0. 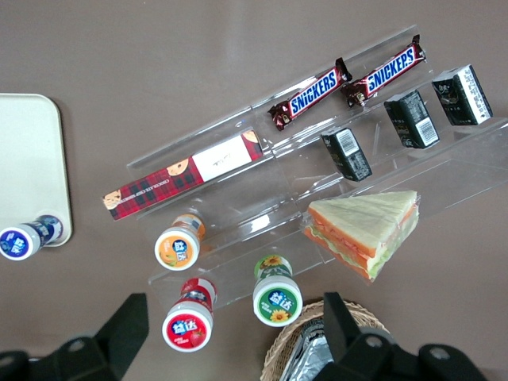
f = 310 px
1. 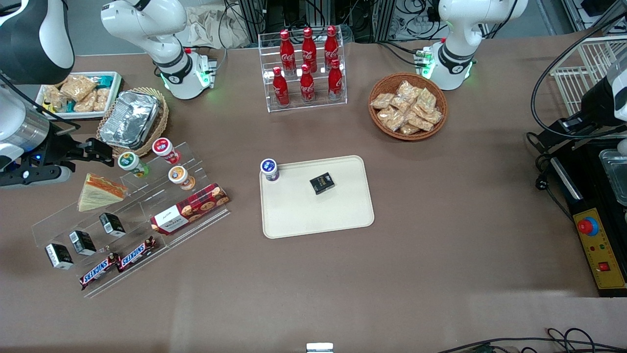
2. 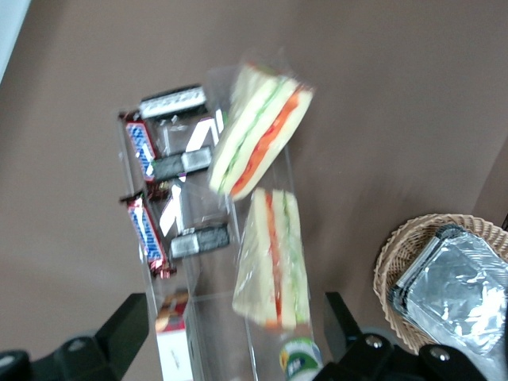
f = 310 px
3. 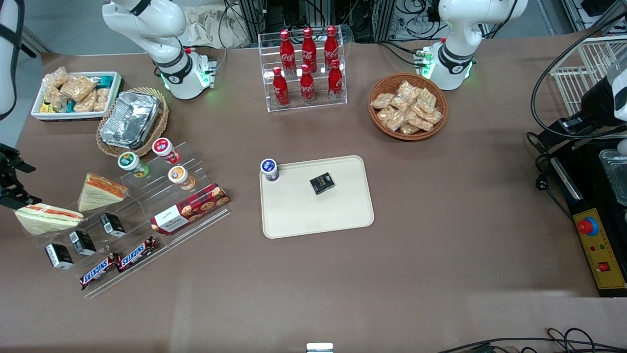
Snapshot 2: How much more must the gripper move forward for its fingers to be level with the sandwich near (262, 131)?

13.7 centimetres

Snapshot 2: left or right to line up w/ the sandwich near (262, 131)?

Right

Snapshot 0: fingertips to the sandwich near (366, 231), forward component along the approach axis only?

16.6 centimetres

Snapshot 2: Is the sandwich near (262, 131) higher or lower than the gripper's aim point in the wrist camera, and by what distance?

9.1 centimetres up

